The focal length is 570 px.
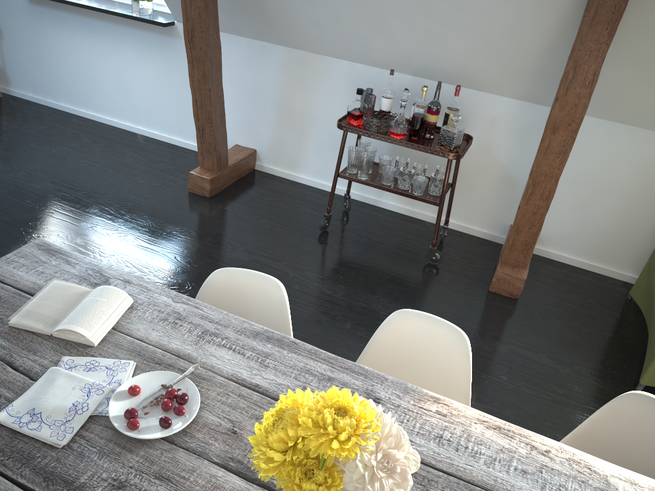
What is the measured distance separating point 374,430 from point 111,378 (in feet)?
2.49

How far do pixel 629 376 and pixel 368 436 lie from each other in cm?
242

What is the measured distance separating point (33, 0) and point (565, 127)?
4.16 meters

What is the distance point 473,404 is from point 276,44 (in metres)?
2.65

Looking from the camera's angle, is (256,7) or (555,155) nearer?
(555,155)

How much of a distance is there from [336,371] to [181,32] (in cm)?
339

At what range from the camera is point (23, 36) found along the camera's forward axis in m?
4.73

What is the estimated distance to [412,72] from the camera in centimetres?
354

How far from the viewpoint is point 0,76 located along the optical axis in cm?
505

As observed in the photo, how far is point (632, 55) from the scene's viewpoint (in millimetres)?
2743

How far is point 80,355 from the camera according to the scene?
145cm

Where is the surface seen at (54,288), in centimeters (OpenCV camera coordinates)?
(-79, 12, 163)

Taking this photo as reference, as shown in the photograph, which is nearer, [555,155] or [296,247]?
[555,155]

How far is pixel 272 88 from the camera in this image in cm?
401

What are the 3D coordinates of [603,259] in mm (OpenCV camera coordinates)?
(1753, 87, 3603)

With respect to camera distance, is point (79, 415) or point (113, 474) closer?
point (113, 474)

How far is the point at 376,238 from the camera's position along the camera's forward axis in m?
3.69

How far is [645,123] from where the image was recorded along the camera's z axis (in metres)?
3.13

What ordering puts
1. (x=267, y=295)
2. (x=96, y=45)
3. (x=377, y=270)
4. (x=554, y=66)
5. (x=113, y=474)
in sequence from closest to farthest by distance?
(x=113, y=474) → (x=267, y=295) → (x=554, y=66) → (x=377, y=270) → (x=96, y=45)

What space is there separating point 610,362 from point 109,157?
359 cm

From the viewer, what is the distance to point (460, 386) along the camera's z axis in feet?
5.57

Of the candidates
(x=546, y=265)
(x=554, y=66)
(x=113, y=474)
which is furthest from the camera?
(x=546, y=265)

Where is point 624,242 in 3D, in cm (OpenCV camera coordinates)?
(183, -2, 350)
